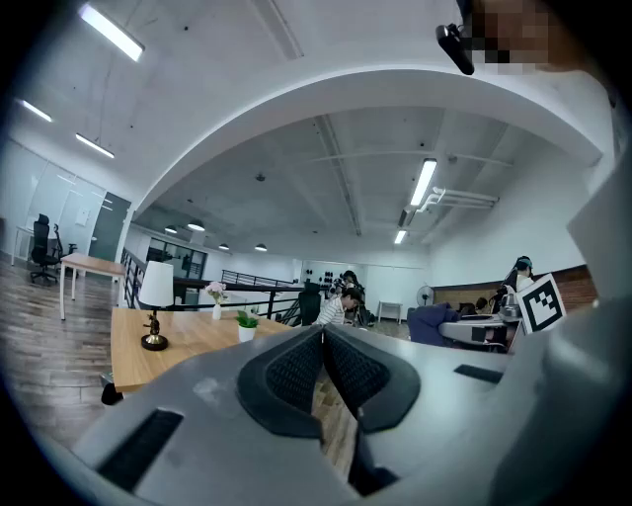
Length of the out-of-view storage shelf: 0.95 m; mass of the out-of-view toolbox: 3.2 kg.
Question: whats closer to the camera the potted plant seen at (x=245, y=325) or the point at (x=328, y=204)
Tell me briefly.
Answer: The potted plant seen at (x=245, y=325) is in front.

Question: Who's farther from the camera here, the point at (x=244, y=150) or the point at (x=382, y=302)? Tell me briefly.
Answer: I'd go with the point at (x=382, y=302).

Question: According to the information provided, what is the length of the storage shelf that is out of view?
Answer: The length of the storage shelf is stated to be 0.95 m.

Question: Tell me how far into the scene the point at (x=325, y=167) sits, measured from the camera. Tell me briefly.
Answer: About 2.77 m from the camera.

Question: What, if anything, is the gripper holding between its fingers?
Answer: Nothing.

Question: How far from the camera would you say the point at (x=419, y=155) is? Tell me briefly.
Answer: Close to 1.99 m.

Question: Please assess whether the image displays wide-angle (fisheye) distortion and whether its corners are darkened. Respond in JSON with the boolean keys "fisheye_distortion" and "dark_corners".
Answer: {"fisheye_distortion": true, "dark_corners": true}

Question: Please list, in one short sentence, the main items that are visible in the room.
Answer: The room contains wooden-topped tables, a lamp with a white shade, a small green potted plant, pink flowers in a white vase, black office chairs, ceiling lights, a black railing and several people.

